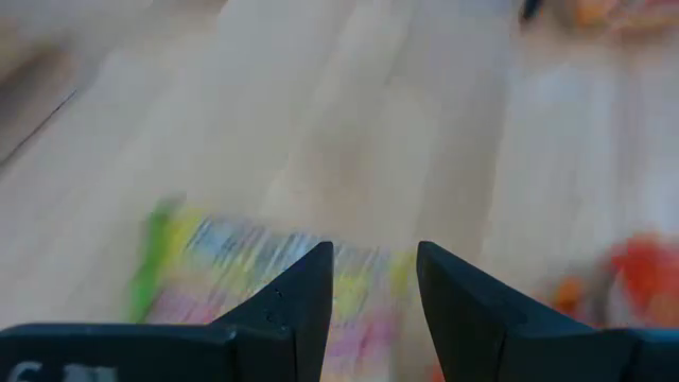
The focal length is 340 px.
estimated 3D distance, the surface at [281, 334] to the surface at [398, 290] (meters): 0.162
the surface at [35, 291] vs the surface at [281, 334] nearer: surface at [281, 334]
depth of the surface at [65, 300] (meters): 0.173
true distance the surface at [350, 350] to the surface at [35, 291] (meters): 0.165
